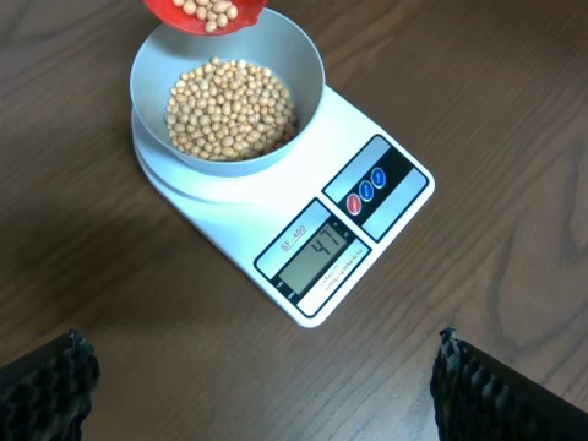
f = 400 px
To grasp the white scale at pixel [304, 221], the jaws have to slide right.
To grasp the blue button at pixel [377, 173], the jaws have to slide right.
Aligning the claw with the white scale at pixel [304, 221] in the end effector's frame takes 26 mm to the right and 53 mm down.
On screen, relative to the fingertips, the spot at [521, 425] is lower.
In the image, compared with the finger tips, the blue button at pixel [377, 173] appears higher.
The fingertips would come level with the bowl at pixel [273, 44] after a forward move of 235 mm.
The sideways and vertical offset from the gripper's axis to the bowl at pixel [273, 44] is 4 mm to the right and 61 mm up.
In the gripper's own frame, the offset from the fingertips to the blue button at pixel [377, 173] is 83 mm to the right, 27 mm down and 214 mm forward.
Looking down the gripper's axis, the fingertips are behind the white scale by 184 mm.
